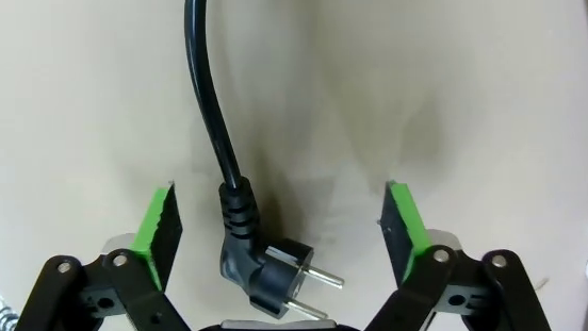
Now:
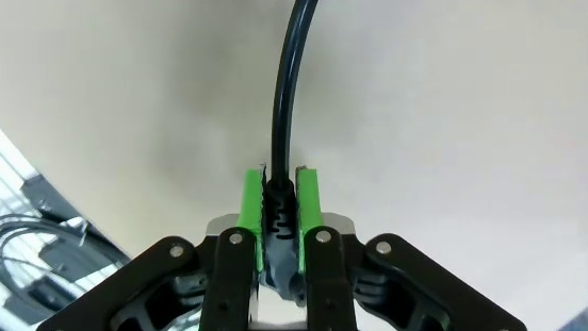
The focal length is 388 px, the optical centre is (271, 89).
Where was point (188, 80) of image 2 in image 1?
out of view
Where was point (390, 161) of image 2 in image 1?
out of view
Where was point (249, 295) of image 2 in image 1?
on the gripper
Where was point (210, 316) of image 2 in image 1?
on the gripper
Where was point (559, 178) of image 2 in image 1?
out of view
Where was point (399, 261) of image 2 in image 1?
on the gripper
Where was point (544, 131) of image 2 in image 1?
out of view
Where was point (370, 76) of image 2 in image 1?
out of view
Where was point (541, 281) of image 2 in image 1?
out of view
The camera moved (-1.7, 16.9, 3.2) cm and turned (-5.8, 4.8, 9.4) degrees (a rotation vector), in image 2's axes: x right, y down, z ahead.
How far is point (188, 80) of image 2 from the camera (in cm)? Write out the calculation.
Same point in image 1: out of view, so can't triangulate
Depth by eye: about 19.0 cm
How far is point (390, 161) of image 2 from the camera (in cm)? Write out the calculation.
Same point in image 1: out of view, so can't triangulate
Depth by eye: about 22.1 cm
